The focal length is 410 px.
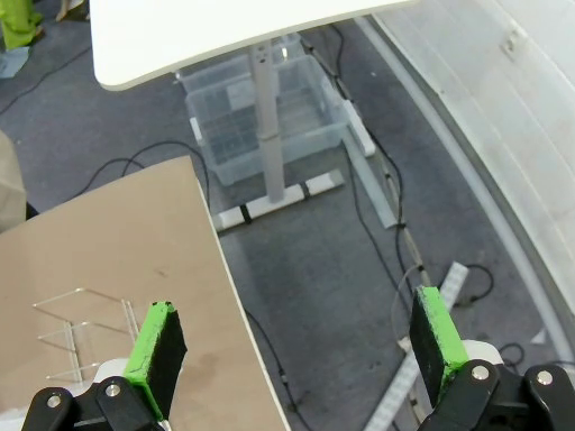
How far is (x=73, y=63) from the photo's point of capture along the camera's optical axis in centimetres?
178.2

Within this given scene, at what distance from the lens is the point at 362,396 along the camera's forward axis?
1.170m

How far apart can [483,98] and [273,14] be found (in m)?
0.959

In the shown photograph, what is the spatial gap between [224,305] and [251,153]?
102.3 centimetres

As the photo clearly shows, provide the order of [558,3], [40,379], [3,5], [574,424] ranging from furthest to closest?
[3,5], [558,3], [40,379], [574,424]

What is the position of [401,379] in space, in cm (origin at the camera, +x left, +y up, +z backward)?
(-35.4, -51.7, -117.9)

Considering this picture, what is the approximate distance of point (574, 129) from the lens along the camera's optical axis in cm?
91.0

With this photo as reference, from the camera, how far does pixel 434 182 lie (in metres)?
1.445

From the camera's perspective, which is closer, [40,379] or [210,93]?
[40,379]

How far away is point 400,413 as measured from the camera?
114.1 centimetres

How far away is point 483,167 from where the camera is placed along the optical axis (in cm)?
141.1

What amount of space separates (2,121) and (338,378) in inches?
75.81

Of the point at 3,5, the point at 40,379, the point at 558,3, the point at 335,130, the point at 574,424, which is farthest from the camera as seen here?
the point at 3,5

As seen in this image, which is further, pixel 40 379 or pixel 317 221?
pixel 317 221

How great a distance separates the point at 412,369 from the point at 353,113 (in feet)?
3.077

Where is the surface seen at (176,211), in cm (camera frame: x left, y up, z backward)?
(13.3, 0.5, -47.9)

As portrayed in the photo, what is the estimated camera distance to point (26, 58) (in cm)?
182.6

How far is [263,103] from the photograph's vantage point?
0.905 m

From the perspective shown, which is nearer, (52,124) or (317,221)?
(317,221)

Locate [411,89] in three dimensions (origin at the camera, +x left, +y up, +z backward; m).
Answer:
(-0.517, 0.532, -1.609)

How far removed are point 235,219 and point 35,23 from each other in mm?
1782

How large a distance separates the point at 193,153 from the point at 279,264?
0.548m

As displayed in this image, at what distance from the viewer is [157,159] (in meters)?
1.519
